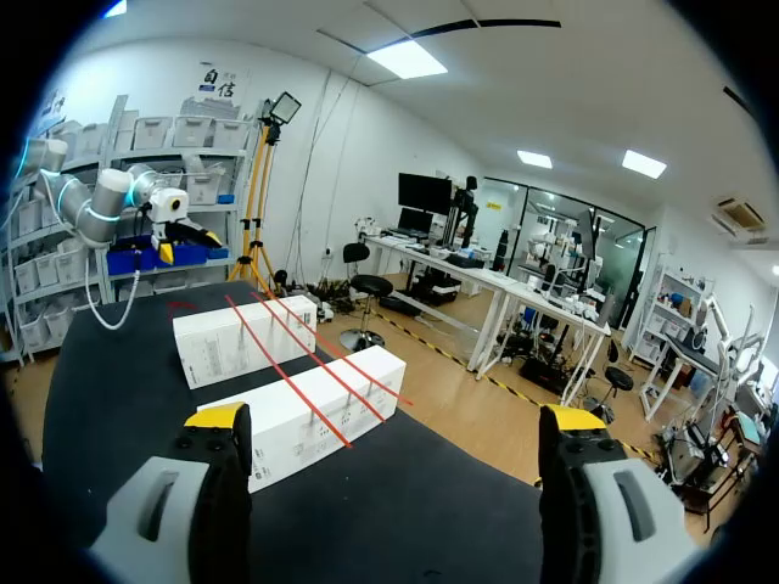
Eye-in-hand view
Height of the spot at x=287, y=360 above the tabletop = 0.0 centimeters.
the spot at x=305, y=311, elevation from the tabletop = 9.9 centimeters.
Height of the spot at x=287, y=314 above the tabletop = 10.1 centimeters.
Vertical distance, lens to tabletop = 32.3 centimeters.
